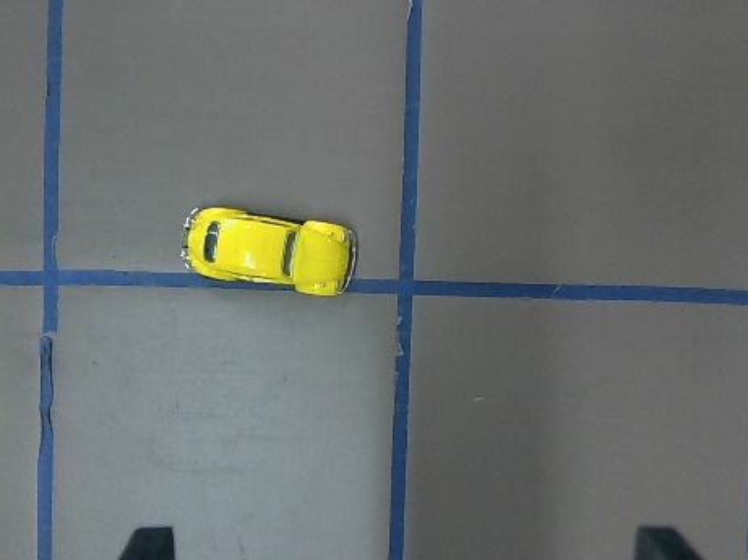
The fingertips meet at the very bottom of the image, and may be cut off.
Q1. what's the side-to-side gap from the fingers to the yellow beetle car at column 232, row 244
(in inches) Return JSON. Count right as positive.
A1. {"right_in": -3.2}

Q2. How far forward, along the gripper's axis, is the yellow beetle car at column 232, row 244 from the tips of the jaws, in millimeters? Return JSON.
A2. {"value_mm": 318}

